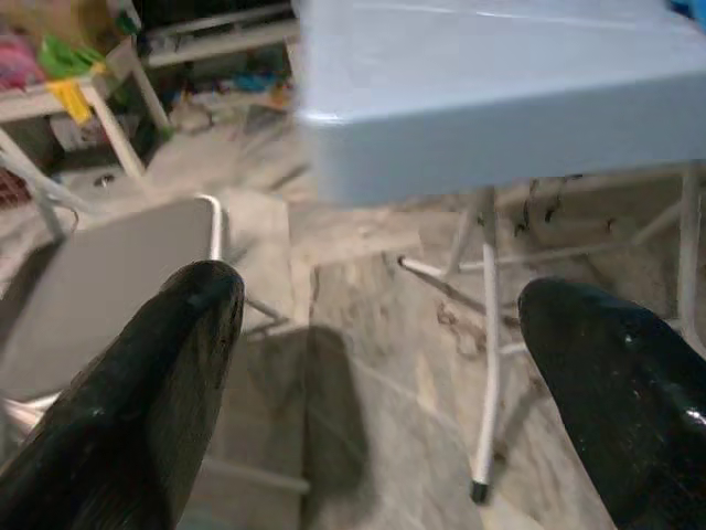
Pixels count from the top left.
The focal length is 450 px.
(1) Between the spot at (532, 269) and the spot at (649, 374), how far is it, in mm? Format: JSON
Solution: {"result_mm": 1133}
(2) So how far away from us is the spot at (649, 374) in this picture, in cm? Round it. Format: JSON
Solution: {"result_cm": 6}
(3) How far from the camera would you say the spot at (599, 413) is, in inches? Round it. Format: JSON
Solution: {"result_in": 3}
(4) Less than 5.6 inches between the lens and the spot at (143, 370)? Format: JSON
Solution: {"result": true}
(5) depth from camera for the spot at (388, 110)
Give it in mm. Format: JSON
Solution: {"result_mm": 191}
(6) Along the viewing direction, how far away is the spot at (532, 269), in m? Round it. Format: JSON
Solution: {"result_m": 1.12}
